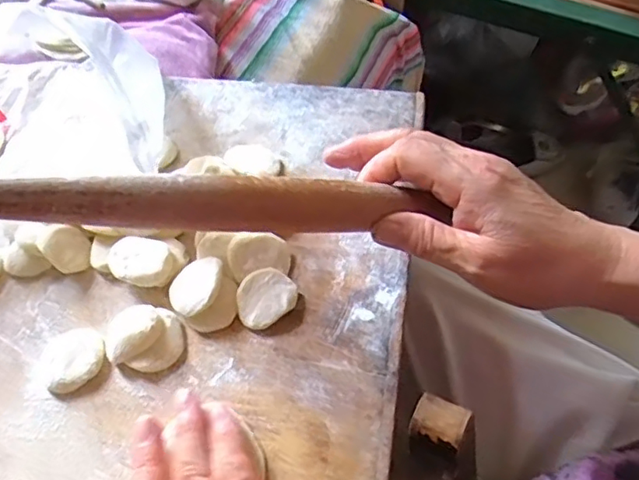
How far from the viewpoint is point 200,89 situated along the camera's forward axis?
44.6 centimetres

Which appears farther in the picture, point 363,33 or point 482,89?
point 482,89

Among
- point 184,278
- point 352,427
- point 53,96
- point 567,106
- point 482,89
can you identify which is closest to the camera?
point 352,427

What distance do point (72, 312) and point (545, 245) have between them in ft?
0.866

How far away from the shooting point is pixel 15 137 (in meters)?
0.432

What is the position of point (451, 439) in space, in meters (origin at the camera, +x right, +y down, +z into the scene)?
(0.064, 0.096, 0.286)

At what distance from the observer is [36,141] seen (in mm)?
423

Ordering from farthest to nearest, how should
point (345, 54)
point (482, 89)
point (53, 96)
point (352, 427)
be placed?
1. point (482, 89)
2. point (345, 54)
3. point (53, 96)
4. point (352, 427)

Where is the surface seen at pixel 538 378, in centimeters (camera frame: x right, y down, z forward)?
(14.4, 9.1, 39.1)

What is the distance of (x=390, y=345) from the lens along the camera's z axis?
32.2 centimetres

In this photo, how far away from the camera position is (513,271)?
0.292m

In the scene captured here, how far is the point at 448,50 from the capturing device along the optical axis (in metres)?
1.090

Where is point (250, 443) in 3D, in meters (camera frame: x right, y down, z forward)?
(-0.033, 0.097, 0.284)

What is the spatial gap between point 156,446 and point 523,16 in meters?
0.643

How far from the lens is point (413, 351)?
1.350ft

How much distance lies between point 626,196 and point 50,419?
0.961m

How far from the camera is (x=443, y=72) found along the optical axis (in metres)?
1.124

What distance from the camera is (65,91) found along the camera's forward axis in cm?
44.7

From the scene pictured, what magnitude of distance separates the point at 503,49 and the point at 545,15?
36.9cm

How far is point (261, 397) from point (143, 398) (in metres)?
0.063

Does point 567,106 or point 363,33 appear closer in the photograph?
point 363,33

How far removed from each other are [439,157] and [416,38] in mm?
441

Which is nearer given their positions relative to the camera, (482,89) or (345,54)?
(345,54)
